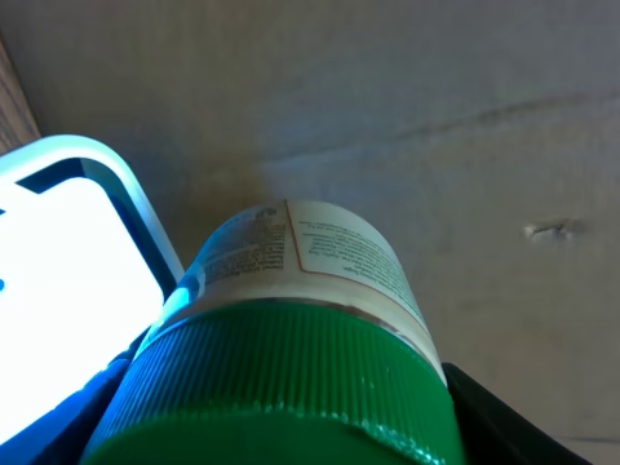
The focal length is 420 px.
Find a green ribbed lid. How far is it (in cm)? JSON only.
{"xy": [275, 381], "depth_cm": 6.0}
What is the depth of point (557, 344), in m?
0.164
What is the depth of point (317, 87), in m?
0.162
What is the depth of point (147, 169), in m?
0.206
